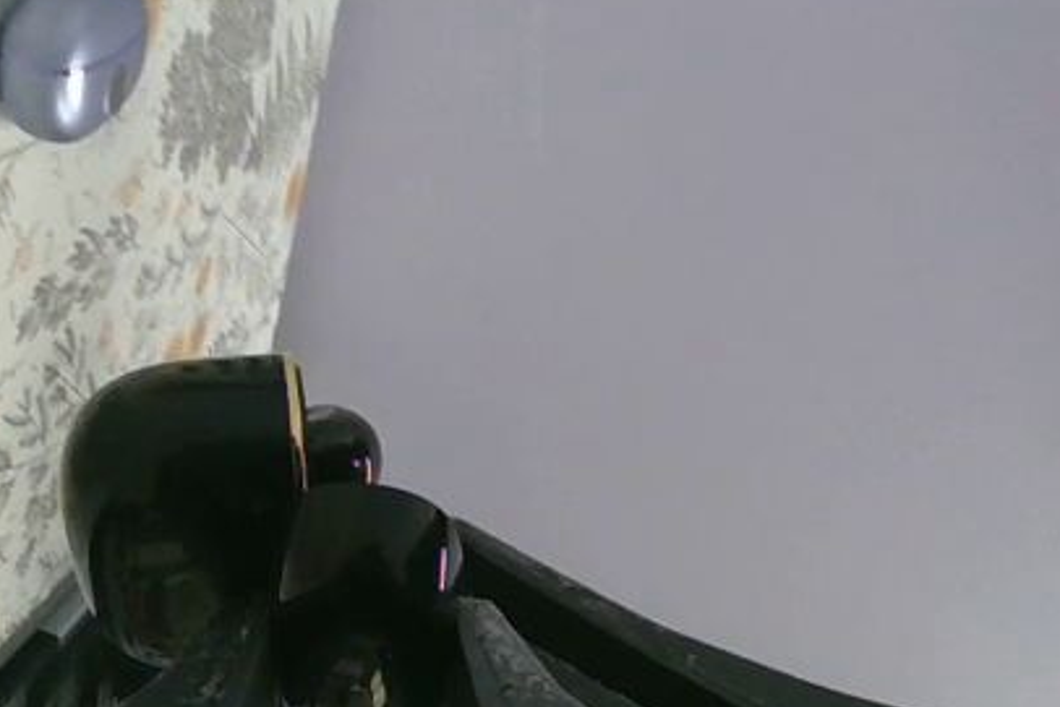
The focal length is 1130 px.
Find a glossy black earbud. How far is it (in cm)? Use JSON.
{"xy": [374, 551], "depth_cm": 12.4}
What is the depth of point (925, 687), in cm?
86.9
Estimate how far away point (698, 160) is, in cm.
74.0
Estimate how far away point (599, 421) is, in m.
0.83
